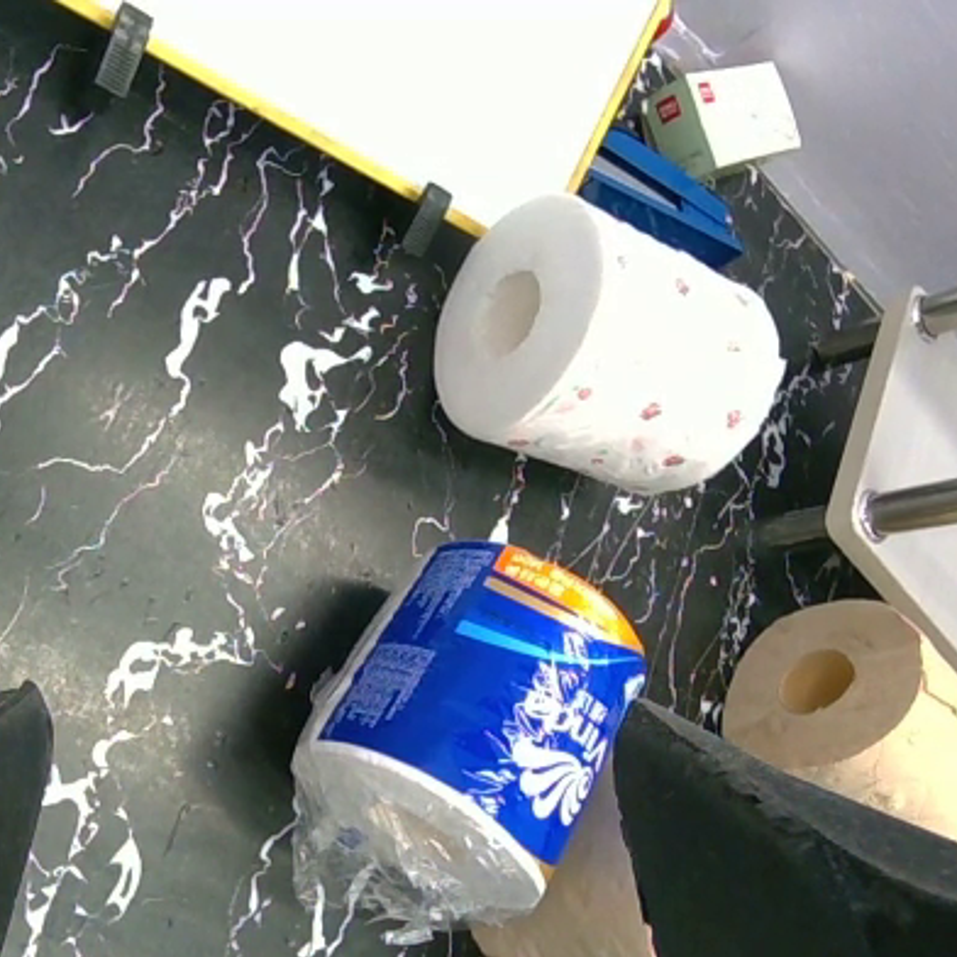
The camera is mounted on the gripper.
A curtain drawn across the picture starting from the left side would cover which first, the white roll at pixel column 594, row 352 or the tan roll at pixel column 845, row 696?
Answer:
the white roll
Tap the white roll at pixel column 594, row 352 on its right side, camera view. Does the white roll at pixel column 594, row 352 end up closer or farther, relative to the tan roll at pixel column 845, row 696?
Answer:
farther
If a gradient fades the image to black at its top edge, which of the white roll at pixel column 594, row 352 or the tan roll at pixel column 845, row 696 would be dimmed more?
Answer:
the white roll
